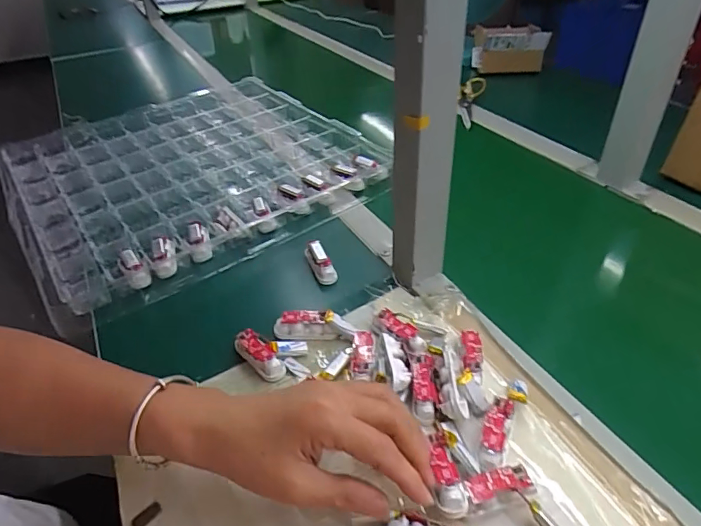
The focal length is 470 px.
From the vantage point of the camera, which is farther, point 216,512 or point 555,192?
point 555,192

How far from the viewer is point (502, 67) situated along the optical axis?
986 millimetres

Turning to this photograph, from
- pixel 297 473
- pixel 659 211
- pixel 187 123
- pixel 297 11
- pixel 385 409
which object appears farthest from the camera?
pixel 297 11

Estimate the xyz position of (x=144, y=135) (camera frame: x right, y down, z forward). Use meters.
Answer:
(-0.358, -0.222, 0.802)

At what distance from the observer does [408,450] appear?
11.79 inches

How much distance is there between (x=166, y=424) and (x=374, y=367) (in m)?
0.17

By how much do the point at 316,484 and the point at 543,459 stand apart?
175 mm

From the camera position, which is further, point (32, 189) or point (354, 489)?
point (32, 189)

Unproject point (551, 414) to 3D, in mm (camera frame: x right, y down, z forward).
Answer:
(159, 119, 374)

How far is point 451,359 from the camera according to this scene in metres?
0.39

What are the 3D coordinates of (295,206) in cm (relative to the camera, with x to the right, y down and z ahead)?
(-7.0, -7.2, 59.4)

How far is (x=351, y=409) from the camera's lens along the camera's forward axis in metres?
0.29

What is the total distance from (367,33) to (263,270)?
3.618ft

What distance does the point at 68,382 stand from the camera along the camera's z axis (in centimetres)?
32.1

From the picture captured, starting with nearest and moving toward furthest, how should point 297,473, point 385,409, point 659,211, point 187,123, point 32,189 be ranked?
1. point 297,473
2. point 385,409
3. point 659,211
4. point 32,189
5. point 187,123

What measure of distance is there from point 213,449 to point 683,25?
24.99 inches

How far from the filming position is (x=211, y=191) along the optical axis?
0.66 meters

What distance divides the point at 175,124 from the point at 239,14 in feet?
3.56

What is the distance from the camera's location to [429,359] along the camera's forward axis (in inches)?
15.76

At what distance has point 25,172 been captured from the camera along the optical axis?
0.70 metres

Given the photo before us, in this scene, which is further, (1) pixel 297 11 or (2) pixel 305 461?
(1) pixel 297 11

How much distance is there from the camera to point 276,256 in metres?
0.55

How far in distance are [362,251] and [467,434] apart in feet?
0.81
